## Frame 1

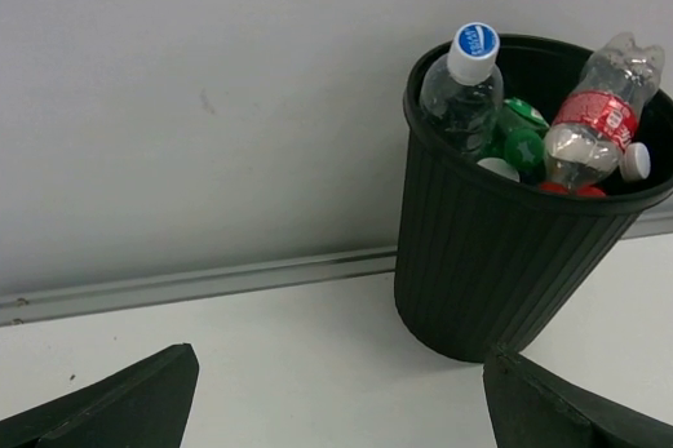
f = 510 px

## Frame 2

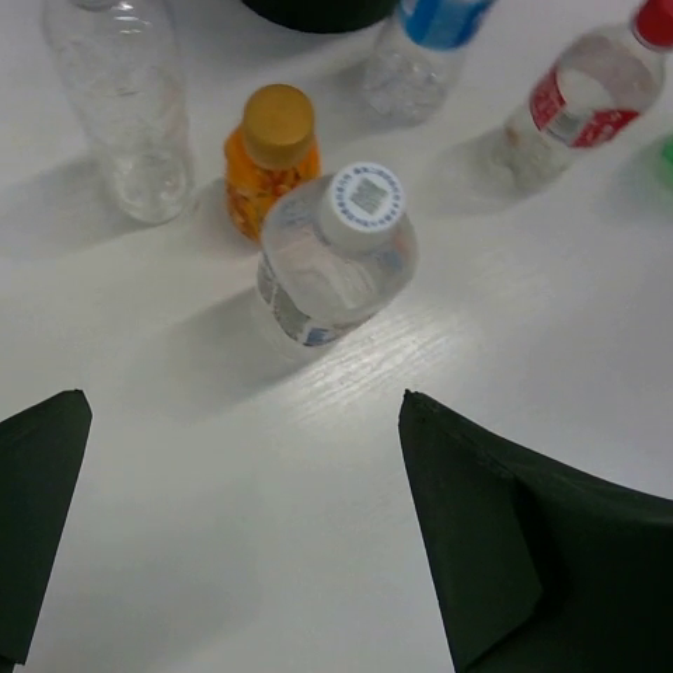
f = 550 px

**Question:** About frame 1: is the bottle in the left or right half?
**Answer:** right

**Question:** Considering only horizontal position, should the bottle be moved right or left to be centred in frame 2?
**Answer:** right

